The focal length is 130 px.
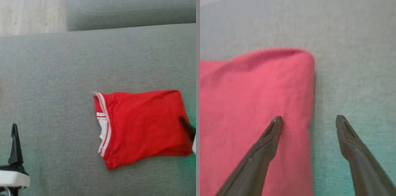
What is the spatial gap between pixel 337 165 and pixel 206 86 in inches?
5.99

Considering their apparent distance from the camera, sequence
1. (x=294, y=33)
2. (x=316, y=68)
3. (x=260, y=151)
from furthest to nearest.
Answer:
(x=294, y=33) → (x=316, y=68) → (x=260, y=151)

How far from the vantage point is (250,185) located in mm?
57

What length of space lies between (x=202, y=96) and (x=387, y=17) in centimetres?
22.7

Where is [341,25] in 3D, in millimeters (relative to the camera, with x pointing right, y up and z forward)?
(54, 90, 170)

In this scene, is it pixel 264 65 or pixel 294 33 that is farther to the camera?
pixel 294 33

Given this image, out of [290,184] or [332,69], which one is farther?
[332,69]

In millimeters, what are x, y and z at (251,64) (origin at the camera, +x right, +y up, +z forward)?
(-47, 33, 141)

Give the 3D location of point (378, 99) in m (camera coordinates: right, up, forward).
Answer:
(0.078, -0.001, 0.125)

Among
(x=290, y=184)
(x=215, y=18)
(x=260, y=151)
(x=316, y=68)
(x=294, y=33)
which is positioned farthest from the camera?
(x=215, y=18)

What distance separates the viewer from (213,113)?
13.4cm

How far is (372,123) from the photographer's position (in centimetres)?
11.8

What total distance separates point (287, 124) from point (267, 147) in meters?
0.034

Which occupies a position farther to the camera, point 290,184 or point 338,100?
point 338,100

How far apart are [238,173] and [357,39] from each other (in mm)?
170

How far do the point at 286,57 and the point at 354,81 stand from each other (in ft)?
0.242

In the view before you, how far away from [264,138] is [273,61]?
0.082 m

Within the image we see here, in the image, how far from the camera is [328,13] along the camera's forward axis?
18.4 cm

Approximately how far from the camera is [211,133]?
12.9 centimetres

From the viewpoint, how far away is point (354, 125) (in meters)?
0.122

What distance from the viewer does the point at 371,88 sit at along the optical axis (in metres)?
0.130

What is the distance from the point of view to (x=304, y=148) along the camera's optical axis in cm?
10.4

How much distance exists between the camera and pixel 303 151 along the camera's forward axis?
0.104 meters
